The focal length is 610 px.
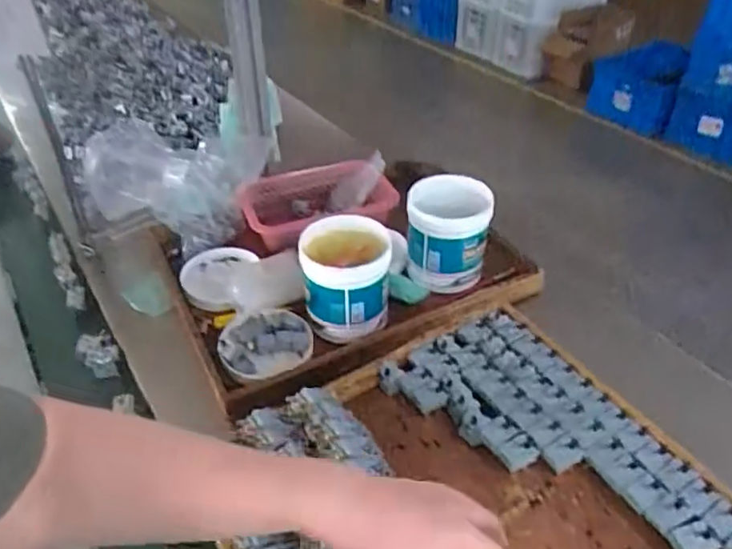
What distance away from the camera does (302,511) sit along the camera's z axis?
41.0 cm

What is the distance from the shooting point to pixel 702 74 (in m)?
2.216

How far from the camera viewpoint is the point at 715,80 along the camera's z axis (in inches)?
85.75

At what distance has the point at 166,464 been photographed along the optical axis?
1.300 feet

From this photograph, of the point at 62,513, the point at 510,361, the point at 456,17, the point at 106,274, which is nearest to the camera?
the point at 62,513

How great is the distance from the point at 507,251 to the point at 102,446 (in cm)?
68.3

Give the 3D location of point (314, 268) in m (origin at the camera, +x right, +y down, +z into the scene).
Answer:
(-0.068, -0.008, 0.803)

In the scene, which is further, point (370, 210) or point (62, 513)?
point (370, 210)

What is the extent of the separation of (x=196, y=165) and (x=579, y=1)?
6.482ft

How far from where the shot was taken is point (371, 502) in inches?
16.89

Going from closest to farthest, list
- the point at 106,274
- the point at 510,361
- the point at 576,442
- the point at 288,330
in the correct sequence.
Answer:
the point at 576,442, the point at 510,361, the point at 288,330, the point at 106,274

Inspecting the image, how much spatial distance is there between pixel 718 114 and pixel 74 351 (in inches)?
95.32

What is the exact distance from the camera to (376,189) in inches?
41.36

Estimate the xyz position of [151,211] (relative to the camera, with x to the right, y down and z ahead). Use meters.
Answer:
(-0.404, -0.118, 1.139)

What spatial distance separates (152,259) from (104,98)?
0.675 meters

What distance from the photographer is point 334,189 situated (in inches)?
43.80

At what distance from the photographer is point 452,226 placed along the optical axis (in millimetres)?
855

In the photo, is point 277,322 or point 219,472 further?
point 277,322

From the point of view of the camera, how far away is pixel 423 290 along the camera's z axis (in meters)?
0.942

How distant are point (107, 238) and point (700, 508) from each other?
0.930m

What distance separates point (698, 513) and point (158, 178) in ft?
3.293

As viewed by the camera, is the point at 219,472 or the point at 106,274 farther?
the point at 106,274

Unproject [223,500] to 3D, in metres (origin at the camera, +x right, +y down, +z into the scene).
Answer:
(-0.095, 0.150, 0.403)
